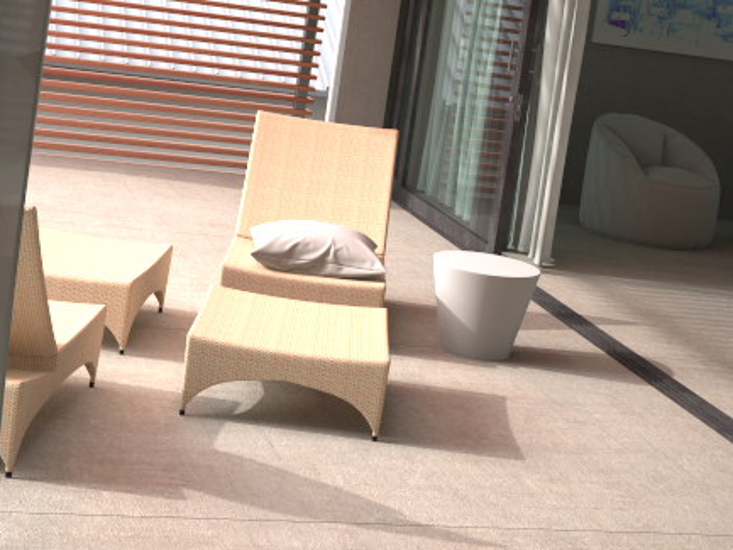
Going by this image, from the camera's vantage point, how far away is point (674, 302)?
8.23 metres

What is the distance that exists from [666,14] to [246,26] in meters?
4.57

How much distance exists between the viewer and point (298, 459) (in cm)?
499

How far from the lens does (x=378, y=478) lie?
194 inches

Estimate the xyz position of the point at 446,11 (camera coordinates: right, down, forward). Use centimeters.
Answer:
(52, -171, 962)

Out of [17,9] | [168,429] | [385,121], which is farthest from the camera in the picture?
[385,121]

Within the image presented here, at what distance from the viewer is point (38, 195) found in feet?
28.7

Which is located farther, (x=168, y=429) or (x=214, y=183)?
(x=214, y=183)

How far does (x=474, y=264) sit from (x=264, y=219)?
108 centimetres

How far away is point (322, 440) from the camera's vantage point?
5.20 metres

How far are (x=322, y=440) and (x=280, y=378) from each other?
0.84 ft

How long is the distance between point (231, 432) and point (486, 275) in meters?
1.63

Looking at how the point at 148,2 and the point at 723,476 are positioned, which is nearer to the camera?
the point at 723,476

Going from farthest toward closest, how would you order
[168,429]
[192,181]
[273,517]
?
[192,181] → [168,429] → [273,517]

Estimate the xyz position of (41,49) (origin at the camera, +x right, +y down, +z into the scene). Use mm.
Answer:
(-405, -280, 1850)

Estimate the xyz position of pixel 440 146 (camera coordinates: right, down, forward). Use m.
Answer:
(0.47, -0.82, 9.51)

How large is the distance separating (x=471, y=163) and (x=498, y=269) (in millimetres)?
2545

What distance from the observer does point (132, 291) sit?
579 cm

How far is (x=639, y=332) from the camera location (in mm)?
7392

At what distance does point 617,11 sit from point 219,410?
6.52m

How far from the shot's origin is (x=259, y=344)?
17.1 ft

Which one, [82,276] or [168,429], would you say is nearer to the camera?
[168,429]

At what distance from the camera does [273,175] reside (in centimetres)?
713
